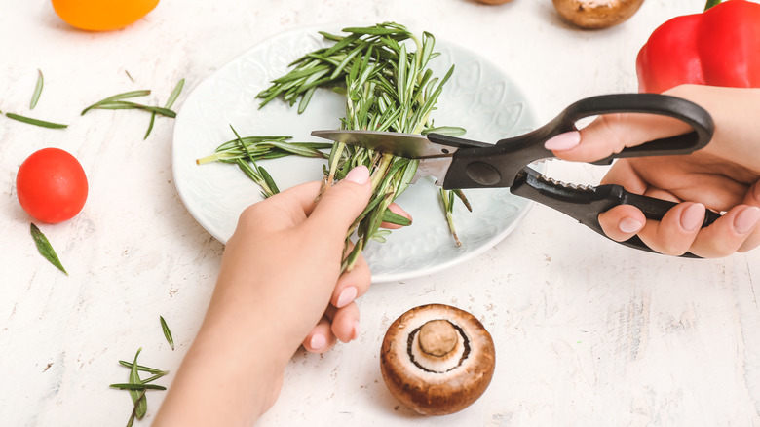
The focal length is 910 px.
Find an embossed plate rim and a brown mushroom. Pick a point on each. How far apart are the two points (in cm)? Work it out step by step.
Embossed plate rim: at (208, 127), depth ≈ 54.2 cm
Brown mushroom: at (437, 359), depth ≈ 42.0 cm
Offset across the image ≈ 17.5 cm
Depth offset = 54.2 − 42.0 = 12.2 cm
Straight-line distance = √(offset across the image² + depth offset²) = √(17.5² + 12.2²) = 21.3 cm
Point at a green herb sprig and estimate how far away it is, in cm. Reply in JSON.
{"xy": [369, 106], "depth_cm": 53.3}
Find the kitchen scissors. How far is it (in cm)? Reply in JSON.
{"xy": [531, 149], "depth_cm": 42.4}
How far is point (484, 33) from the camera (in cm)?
63.7
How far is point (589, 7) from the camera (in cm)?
60.5
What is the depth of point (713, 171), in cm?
48.7
